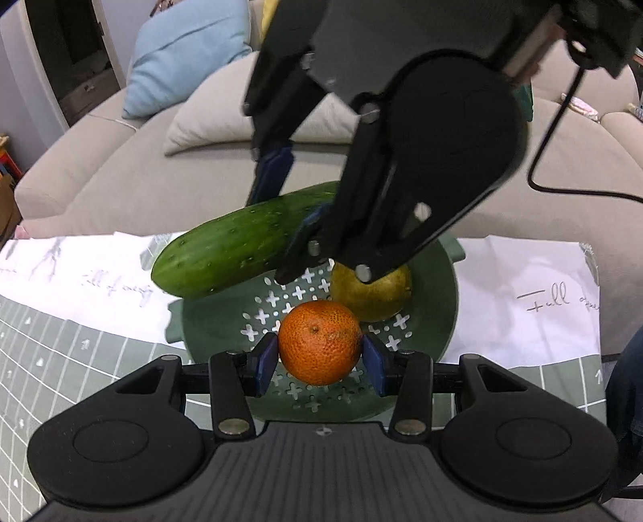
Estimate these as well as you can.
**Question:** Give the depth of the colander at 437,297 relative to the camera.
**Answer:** From the lens, the colander at 437,297 is about 20.6cm away.

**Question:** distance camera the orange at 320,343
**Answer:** The distance from the camera to the orange at 320,343 is 14.2cm.

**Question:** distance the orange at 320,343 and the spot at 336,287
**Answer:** Taking depth into account, the orange at 320,343 and the spot at 336,287 are 10.2cm apart.

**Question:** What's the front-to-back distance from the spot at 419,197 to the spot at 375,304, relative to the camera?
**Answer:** The spot at 375,304 is farther from the camera than the spot at 419,197 by 14.1cm.

